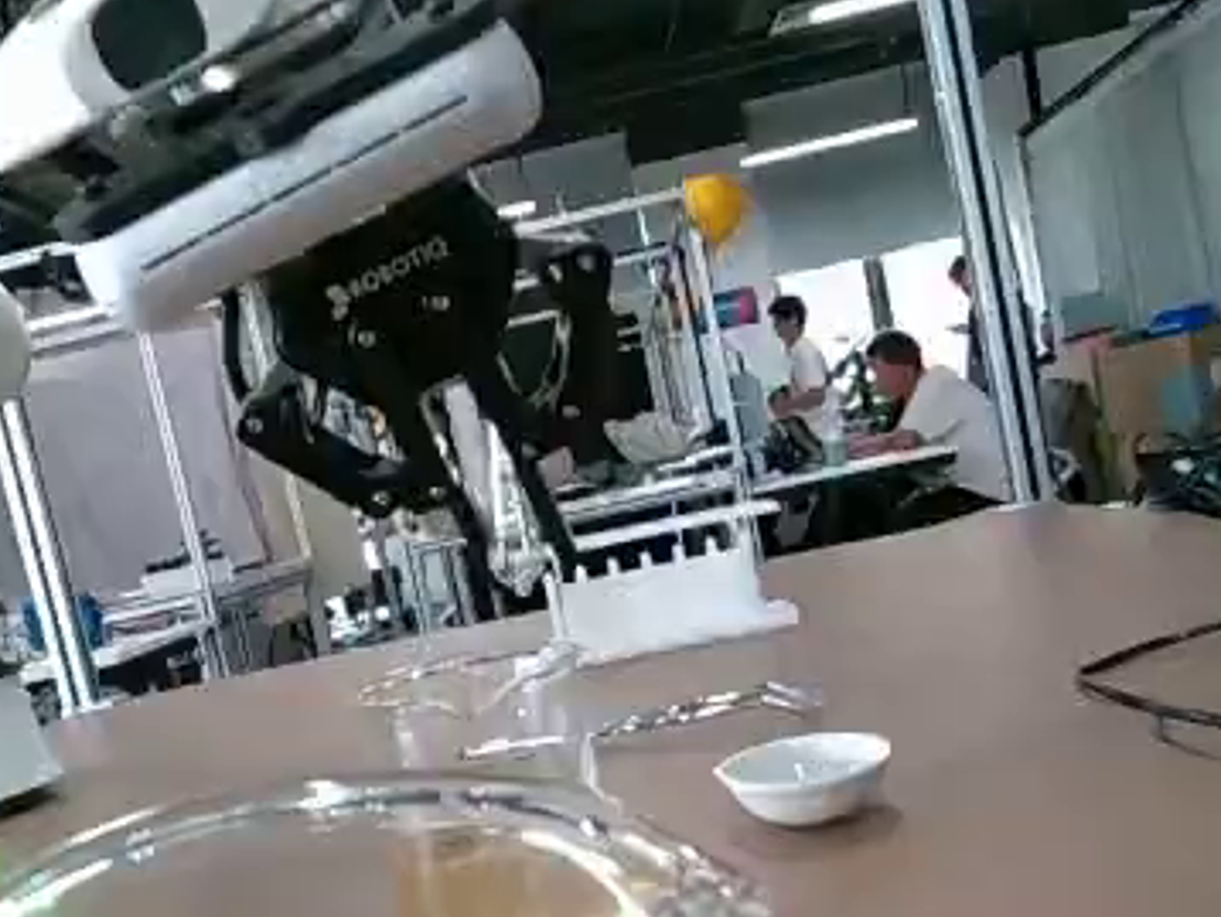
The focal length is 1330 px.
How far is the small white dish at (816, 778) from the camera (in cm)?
49.9
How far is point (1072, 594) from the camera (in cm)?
89.4
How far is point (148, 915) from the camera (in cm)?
12.5
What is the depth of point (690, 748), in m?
0.69
